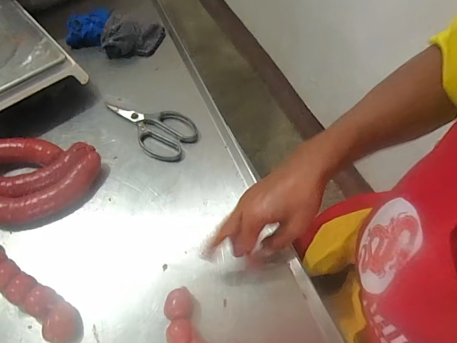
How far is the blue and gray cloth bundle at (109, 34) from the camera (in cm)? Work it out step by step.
Edges: (66, 21), (159, 46)
Real size ≈ 22.0 cm
Size in the image = sqrt((159 - 66)^2 + (46 - 21)^2) = 96 px
Focal length ≈ 320 px
Depth = focal length * real size / size in the image = 320 * 22.0 / 96 = 73.3 cm
